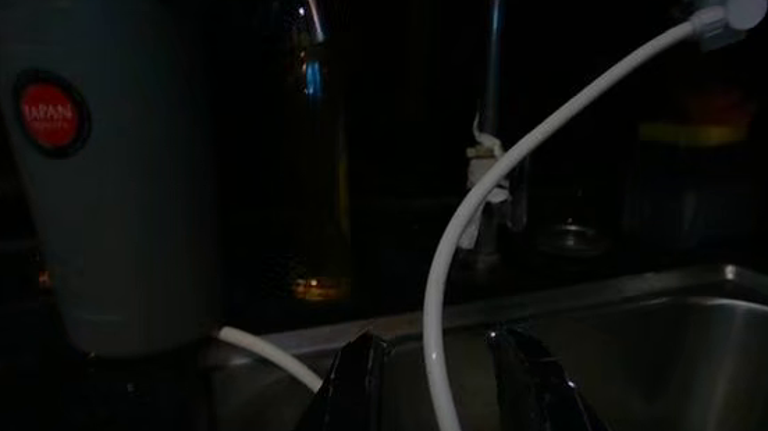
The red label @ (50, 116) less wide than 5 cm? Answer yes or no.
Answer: yes
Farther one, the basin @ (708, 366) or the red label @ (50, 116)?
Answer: Probably the basin.
